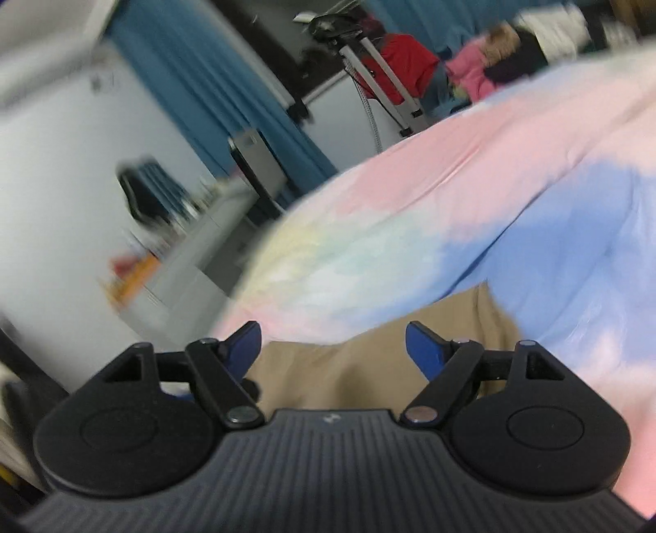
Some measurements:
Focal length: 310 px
1. Need the camera-distance difference: the spot at 439,183 minus the spot at 554,278. Round it. Reply in plain English.
Seen from the camera, the spot at 439,183 lies further off than the spot at 554,278 by about 8 in.
2. Need the camera-distance difference: the spot at 511,74 minus the spot at 495,165. Round it. Reply in plain English.
Seen from the camera, the spot at 511,74 lies further off than the spot at 495,165 by about 21 in.
3. Please give distance of the spot at 439,183 from the spot at 511,74. Round it. Reply in plain English.
The estimated distance from the spot at 511,74 to the spot at 439,183 is 35 in.
4. Looking at this photo, what's the depth of the spot at 364,111? Round it. Reply in plain English.
In this image, the depth of the spot at 364,111 is roughly 62 in.
5. Compute the depth of the spot at 342,94 in camera coordinates. Round it. Reply in plain English.
Along the camera's viewing axis, the spot at 342,94 is 62 in out.
6. Could you work out the distance between the spot at 364,111 and the spot at 495,165? Round it. Reply in plain English.
A string stretched from the spot at 364,111 to the spot at 495,165 would measure 56 in.
